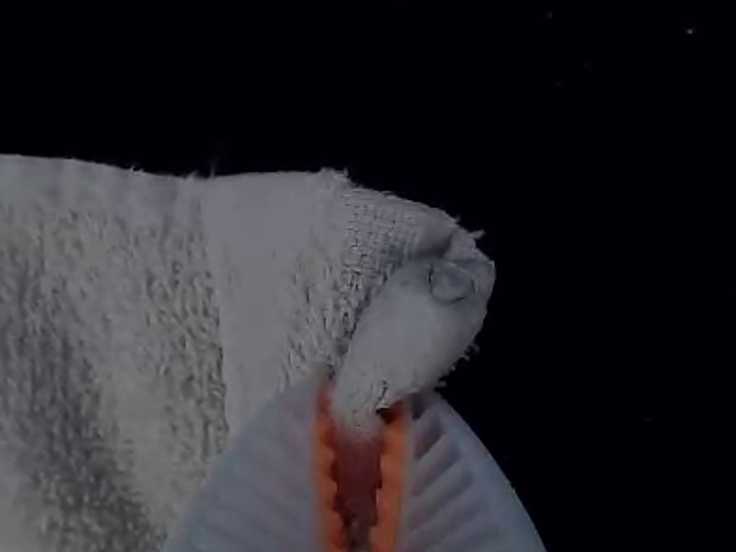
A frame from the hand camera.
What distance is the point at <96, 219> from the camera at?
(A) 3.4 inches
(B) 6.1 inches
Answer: B
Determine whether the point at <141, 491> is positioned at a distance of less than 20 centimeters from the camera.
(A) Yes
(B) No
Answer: A
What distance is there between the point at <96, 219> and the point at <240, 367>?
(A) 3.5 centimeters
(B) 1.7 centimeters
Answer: A
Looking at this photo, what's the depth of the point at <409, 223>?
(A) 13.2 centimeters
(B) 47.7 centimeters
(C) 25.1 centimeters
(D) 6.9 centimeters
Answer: A
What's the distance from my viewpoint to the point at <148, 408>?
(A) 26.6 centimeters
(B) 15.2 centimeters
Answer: B
